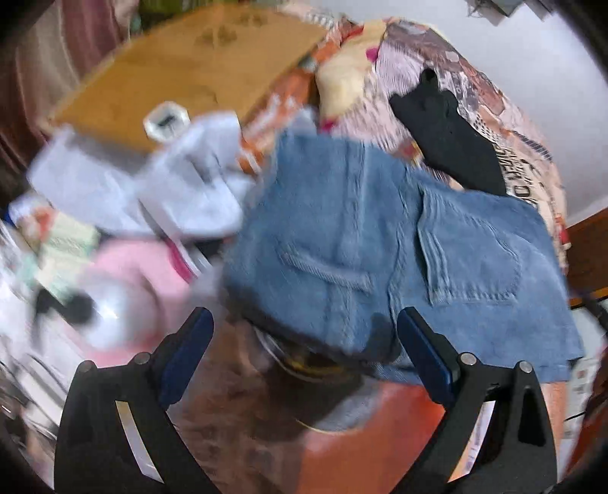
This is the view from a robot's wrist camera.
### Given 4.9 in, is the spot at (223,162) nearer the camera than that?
No.

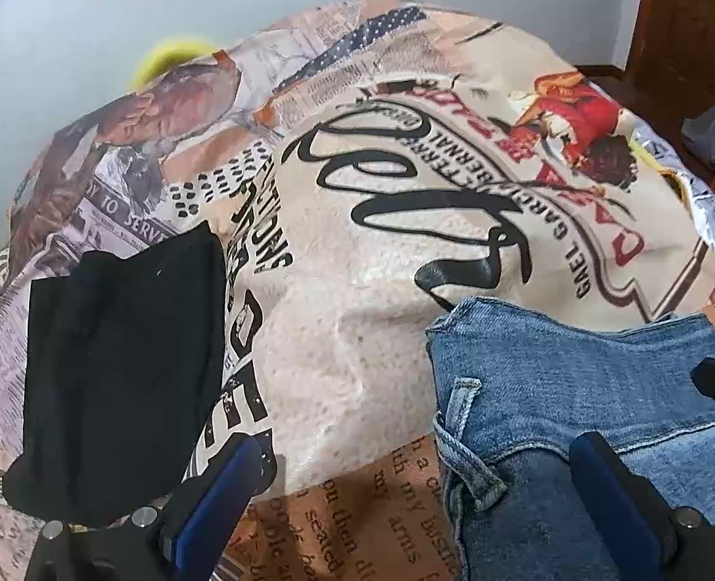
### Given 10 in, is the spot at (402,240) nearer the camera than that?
Yes.

